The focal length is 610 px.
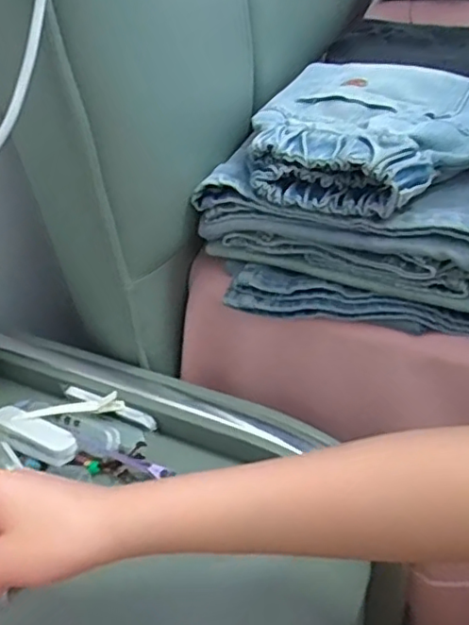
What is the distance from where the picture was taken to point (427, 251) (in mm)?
400

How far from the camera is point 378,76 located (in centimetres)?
55.0

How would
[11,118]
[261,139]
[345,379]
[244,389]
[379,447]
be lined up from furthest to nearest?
[244,389] → [345,379] → [261,139] → [379,447] → [11,118]

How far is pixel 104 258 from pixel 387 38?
0.428 meters

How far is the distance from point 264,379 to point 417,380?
0.138 m

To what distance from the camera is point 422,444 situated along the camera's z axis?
0.309 m

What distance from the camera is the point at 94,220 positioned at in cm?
44.8

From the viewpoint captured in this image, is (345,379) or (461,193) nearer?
(461,193)

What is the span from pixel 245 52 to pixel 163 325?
25.0 centimetres

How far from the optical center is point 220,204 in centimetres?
46.9

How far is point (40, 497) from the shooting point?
34.4cm

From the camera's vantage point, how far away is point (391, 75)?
1.802 ft

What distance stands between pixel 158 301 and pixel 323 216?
174 millimetres

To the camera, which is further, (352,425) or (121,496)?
(352,425)

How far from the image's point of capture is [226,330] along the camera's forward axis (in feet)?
1.770

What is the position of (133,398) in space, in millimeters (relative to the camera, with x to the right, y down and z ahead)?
(-83, 70, 522)

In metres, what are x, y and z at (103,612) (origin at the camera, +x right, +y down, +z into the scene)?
(-0.084, 0.191, 0.425)

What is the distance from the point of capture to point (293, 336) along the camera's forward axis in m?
0.506

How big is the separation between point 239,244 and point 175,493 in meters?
0.213

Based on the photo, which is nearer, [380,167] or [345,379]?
[380,167]

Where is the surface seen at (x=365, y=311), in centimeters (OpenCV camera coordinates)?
(9.8, -0.1, 45.4)

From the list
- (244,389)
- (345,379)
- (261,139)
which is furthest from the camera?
(244,389)

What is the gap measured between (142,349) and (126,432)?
0.068 m
